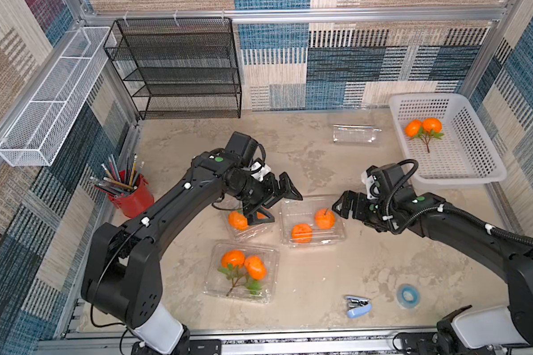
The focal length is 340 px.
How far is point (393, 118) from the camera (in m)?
1.071
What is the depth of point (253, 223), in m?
0.776
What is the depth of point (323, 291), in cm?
84.6
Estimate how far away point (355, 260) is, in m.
0.883
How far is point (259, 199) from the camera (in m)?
0.737
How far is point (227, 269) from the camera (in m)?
0.823
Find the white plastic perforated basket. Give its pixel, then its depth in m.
(445, 140), 1.139 m
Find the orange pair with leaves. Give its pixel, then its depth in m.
(426, 128), 1.118 m
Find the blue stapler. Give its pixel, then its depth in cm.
(361, 306), 80.3 cm
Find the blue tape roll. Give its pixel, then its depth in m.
(408, 296), 0.830 m
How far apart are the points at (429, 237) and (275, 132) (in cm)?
66.2
